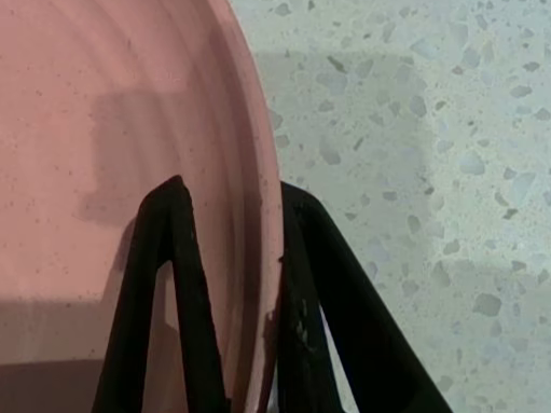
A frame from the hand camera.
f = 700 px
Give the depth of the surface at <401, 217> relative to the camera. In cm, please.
14.5 cm.

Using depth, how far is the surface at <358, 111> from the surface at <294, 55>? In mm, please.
19 mm.

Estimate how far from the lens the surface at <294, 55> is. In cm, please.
15.6 cm.

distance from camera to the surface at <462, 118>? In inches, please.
6.1 in.

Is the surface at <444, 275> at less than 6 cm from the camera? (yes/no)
No.

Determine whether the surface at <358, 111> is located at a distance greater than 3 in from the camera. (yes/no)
Yes.

